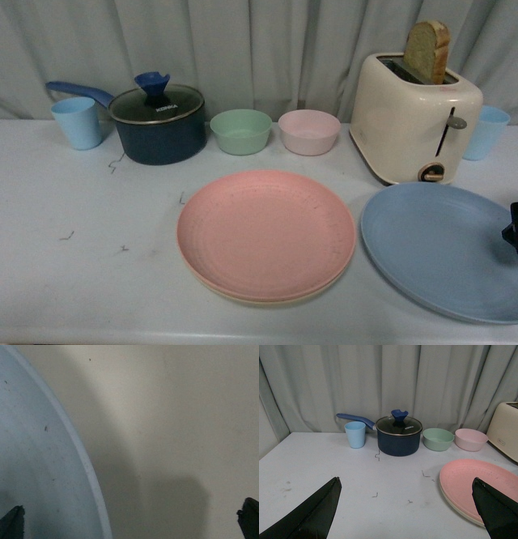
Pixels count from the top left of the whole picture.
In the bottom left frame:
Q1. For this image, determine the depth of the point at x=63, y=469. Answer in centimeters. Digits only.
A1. 9.3

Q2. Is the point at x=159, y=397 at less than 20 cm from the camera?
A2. yes

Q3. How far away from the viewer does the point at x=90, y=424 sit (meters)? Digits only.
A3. 0.113

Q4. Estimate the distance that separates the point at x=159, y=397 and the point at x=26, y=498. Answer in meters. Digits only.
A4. 0.067

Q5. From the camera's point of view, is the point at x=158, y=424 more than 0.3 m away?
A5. no

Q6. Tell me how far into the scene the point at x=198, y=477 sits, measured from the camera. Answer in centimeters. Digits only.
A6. 11.6

